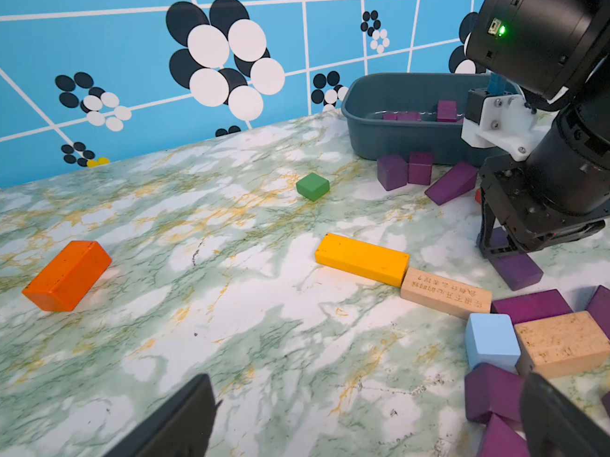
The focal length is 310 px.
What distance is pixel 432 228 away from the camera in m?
0.331

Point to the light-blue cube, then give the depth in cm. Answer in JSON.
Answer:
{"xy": [491, 339], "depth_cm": 21.0}

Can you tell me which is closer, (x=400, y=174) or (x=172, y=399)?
(x=172, y=399)

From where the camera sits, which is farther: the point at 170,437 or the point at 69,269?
the point at 69,269

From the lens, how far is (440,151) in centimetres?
38.2

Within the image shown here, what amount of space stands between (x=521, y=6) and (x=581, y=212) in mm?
129

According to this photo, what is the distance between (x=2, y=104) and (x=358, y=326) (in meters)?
0.530

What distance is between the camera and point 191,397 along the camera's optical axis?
0.094 metres

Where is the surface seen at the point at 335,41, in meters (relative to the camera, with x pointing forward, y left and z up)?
(0.520, -0.054, 0.300)

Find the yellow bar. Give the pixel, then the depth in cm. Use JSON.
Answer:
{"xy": [362, 260], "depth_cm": 30.1}

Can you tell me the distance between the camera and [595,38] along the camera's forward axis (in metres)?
0.123

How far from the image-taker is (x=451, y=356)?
0.237 meters

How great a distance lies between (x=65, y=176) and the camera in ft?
1.740

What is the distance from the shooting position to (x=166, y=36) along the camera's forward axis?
1.535 feet

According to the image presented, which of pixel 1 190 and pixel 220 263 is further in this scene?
pixel 1 190

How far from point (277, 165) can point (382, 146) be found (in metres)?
0.155

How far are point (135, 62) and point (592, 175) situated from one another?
1.802 feet

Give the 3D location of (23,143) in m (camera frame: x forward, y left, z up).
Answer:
(0.508, 0.381, 0.113)

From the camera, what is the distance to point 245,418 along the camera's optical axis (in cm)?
24.3
